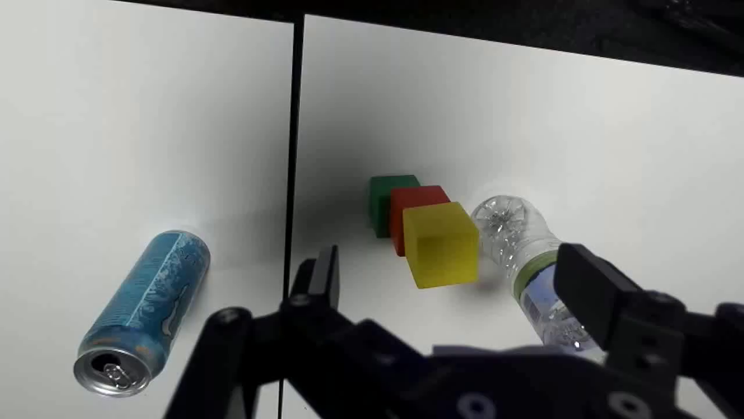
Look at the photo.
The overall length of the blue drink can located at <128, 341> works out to 6.7 inches.
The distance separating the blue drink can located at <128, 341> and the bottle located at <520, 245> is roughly 13.8 inches.
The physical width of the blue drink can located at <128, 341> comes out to 2.4 inches.
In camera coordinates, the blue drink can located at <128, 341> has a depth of 11.9 inches.
